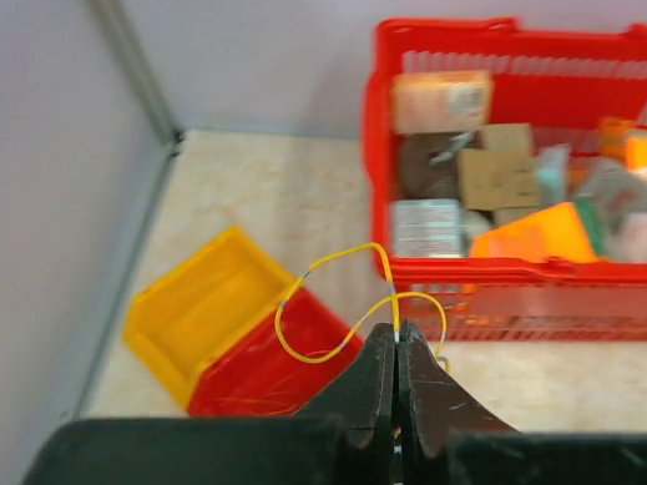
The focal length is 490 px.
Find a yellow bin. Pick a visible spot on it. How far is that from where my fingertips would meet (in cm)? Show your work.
Where the fingertips would meet: at (398, 335), depth ≈ 14.9 cm
Yellow bin: at (191, 316), depth ≈ 59.9 cm
Forward = object depth − fingertip depth = 59.9 − 14.9 = 45.0 cm
Right of the fingertips ≈ -25.3 cm
Down from the fingertips ≈ 3.4 cm
Straight-line distance = √(forward² + right² + down²) = √(45.0² + (-25.3)² + 3.4²) = 51.7 cm
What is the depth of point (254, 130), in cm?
76.2
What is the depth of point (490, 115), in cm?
61.1
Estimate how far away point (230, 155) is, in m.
0.73
